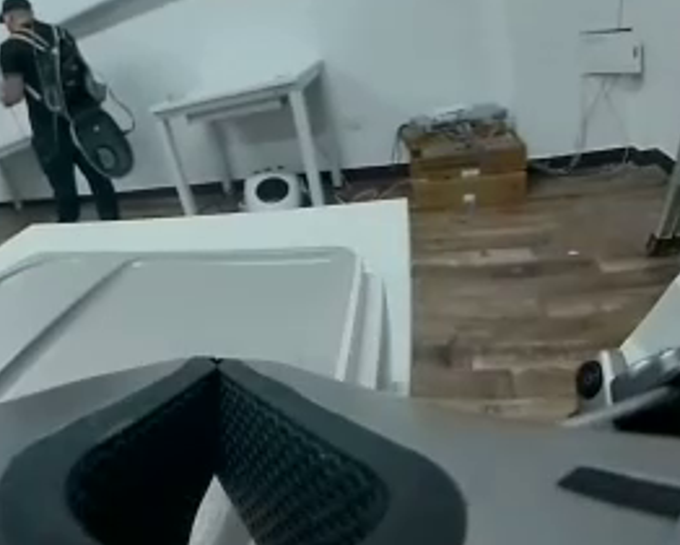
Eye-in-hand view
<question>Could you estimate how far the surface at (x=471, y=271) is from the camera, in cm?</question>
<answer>162.9</answer>
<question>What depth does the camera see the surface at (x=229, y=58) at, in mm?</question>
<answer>1993</answer>
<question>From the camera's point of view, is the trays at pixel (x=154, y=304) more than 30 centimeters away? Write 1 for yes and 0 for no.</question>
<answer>0</answer>
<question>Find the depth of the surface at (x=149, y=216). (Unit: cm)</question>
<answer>237.6</answer>
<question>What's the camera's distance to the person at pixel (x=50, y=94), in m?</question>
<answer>1.595</answer>
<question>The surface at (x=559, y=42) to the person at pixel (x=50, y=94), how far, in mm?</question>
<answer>2704</answer>
